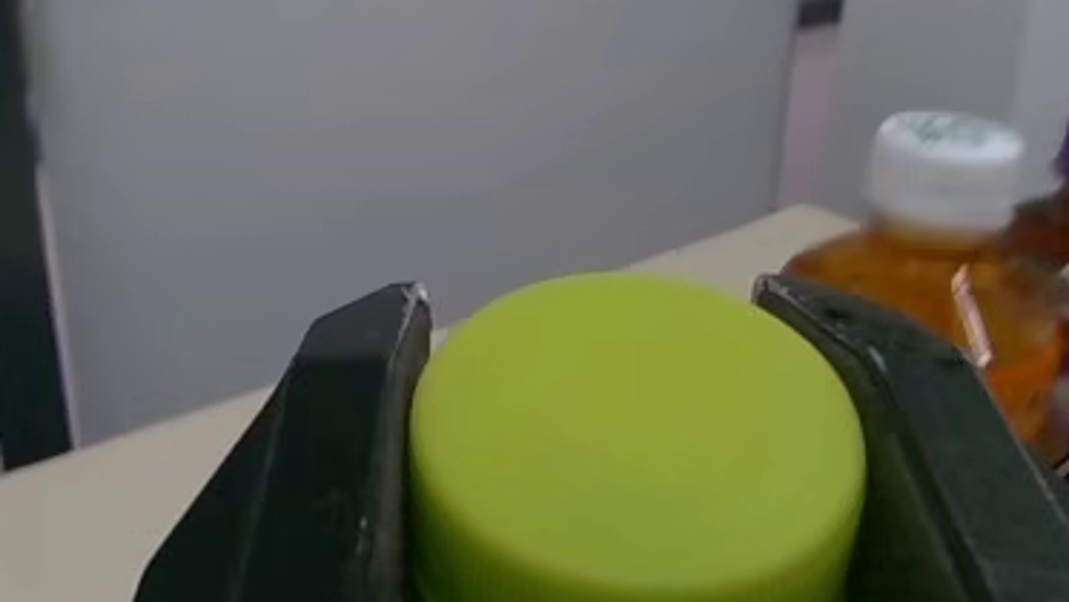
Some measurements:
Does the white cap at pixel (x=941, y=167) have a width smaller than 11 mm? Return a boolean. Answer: False
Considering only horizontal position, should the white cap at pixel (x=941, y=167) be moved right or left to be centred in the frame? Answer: Left
